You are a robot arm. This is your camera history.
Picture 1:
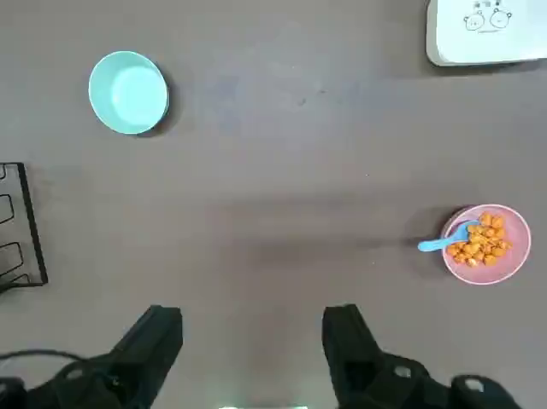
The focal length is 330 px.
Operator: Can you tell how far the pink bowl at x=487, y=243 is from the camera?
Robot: approx. 55.9 cm
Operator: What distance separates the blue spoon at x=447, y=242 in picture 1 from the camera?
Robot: approx. 52.7 cm
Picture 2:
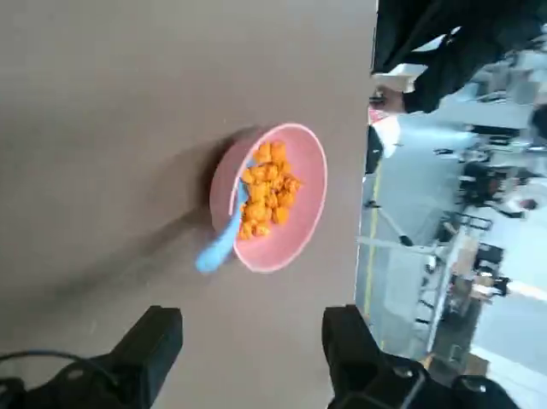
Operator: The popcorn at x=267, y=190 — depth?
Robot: approx. 33.4 cm
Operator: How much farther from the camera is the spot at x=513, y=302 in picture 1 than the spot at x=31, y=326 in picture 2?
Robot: 39.4 cm
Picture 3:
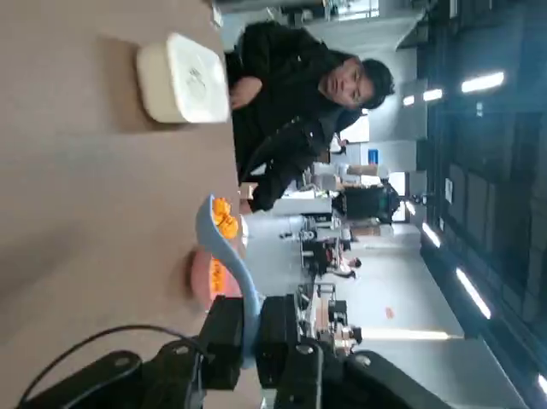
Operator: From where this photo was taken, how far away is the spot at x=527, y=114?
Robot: approx. 484.4 cm
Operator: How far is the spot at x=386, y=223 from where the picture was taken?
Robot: approx. 237.4 cm
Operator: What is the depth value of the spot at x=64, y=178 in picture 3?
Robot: approx. 34.0 cm
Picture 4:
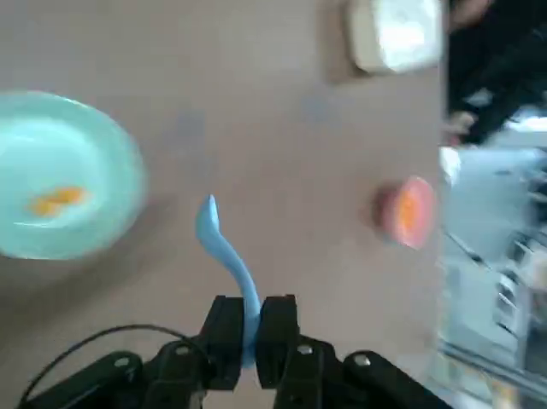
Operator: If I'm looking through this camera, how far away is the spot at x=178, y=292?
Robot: approx. 37.7 cm
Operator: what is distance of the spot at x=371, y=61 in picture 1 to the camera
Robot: approx. 52.1 cm
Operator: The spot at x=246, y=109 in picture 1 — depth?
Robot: approx. 54.2 cm
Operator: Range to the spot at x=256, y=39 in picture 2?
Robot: approx. 30.0 cm
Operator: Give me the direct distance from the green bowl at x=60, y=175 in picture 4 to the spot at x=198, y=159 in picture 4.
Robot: approx. 13.7 cm
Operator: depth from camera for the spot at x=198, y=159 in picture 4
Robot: approx. 37.3 cm
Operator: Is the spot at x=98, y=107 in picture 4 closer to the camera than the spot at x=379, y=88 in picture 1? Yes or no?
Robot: yes
